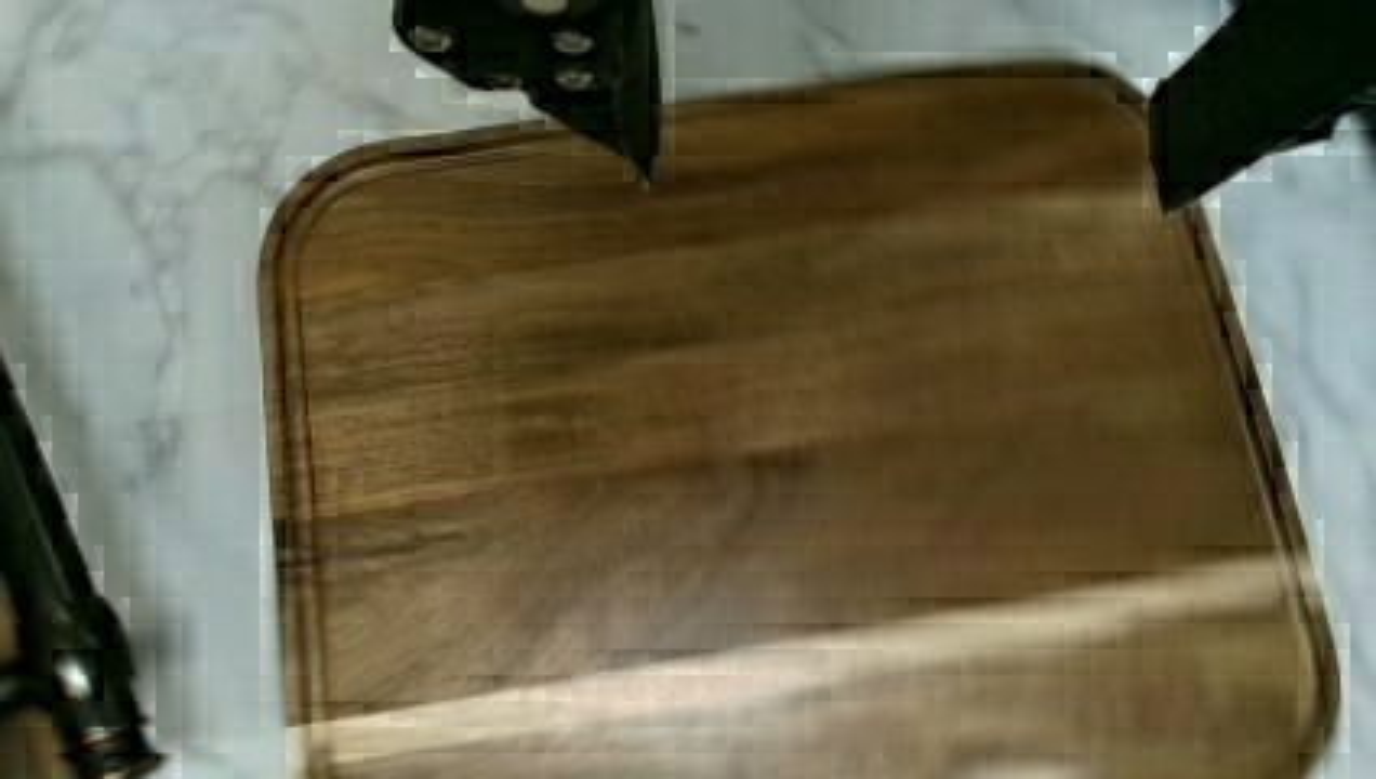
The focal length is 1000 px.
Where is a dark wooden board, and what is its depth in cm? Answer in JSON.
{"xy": [780, 452], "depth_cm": 39.3}
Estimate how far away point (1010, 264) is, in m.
0.42
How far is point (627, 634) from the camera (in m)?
0.37
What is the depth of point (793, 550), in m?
0.38
